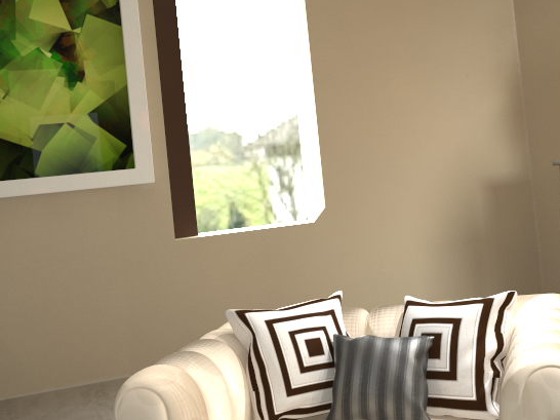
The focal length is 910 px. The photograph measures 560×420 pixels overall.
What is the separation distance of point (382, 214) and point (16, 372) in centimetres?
193

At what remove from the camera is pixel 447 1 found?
4.92 m

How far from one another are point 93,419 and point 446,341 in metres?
2.18

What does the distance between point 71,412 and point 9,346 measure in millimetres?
576

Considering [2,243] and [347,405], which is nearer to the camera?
[347,405]

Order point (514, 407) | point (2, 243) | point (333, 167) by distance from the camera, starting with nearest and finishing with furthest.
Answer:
1. point (514, 407)
2. point (2, 243)
3. point (333, 167)

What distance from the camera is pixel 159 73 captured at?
4552mm

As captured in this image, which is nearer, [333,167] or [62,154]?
[62,154]

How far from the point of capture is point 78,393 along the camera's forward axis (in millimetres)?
4185

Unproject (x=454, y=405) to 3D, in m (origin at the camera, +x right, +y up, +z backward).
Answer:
(0.35, -0.39, -1.84)

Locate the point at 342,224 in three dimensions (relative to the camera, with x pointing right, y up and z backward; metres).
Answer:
(0.32, -0.07, -4.74)

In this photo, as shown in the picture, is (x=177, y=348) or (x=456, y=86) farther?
(x=456, y=86)

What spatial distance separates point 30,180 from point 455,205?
2.22 meters

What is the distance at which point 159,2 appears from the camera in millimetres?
4544

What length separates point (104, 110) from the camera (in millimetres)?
4324

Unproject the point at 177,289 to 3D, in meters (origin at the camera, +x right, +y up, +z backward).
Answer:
(-0.49, -0.38, -4.48)

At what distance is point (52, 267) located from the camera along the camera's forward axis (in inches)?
169

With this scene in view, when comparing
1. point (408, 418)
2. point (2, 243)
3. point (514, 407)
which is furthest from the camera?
point (2, 243)

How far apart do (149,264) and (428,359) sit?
2719mm

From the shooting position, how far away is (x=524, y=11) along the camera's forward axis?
16.3ft

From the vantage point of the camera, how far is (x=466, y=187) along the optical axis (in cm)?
497

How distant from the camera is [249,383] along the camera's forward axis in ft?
6.40

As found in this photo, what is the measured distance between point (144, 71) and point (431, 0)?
1.64m
